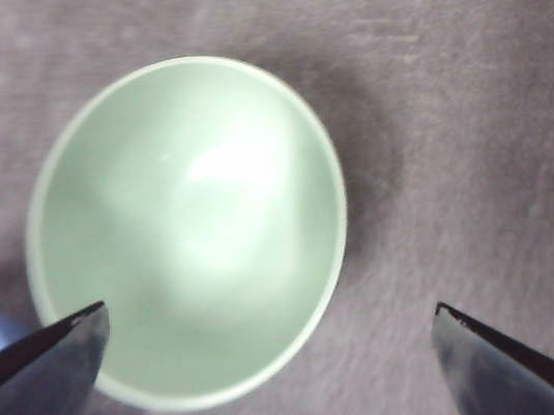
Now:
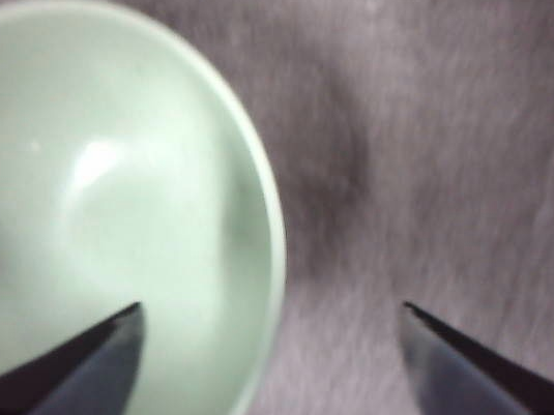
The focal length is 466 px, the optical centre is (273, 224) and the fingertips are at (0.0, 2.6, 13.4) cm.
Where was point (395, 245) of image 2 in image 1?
[422, 231]
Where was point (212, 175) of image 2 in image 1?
[292, 178]
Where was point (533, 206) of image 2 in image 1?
[528, 203]
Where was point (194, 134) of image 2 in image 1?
[281, 148]
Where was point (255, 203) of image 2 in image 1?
[326, 198]
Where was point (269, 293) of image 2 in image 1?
[331, 266]
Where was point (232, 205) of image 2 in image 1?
[308, 199]
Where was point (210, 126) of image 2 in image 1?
[296, 143]
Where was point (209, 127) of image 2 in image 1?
[295, 144]
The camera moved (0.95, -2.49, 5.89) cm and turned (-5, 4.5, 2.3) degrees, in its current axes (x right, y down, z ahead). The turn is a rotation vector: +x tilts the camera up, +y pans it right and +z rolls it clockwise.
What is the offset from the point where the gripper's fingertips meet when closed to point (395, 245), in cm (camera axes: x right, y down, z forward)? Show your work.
In image 1: (422, 231)
Lens distortion: small
Without the rotation = (422, 231) rotated by (5, -4.5, -2.3) degrees = (382, 185)
Disparity in y = 185 - 245 = -60 px
Pixels from centre = 185 - 224 = -39 px
Depth = (focal length × move down - pixels from centre × move ahead) / disparity = (466 × (-2.49) - (-39) × 5.89) / (-60) = (-1160.34 - (-229.71)) / (-60) = -930.63 / (-60) = 15.5 cm
Right of the camera = (x - centre x) × depth / focal length = (395 - 273) × 15.5 / 466 = 4.1 cm
Down from the camera = (y - centre y) × depth / focal length = (245 - 224) × 15.5 / 466 = 0.7 cm
From the fingertips = (right, down, depth) - fingertips = (4.1, 0.7, 15.5) - (0.0, 2.6, 13.4) = (4.1, -1.9, 2.1) cm
Would the fingertips close on that exact spot? no
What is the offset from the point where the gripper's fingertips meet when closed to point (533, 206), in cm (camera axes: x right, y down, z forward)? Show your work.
In image 1: (528, 203)
Lens distortion: small
Without the rotation = (528, 203) rotated by (5, -4.5, -2.3) degrees = (482, 154)
Disparity in y = 154 - 206 = -52 px
Pixels from centre = 154 - 224 = -70 px
Depth = (focal length × move down - pixels from centre × move ahead) / disparity = (466 × (-2.49) - (-70) × 5.89) / (-52) = (-1160.34 - (-412.3)) / (-52) = -748.04 / (-52) = 14.4 cm
Right of the camera = (x - centre x) × depth / focal length = (533 - 273) × 14.4 / 466 = 8.0 cm
Down from the camera = (y - centre y) × depth / focal length = (206 - 224) × 14.4 / 466 = -0.6 cm
From the fingertips = (right, down, depth) - fingertips = (8.0, -0.6, 14.4) - (0.0, 2.6, 13.4) = (8.0, -3.2, 1.0) cm
Would the fingertips close on that exact spot? no
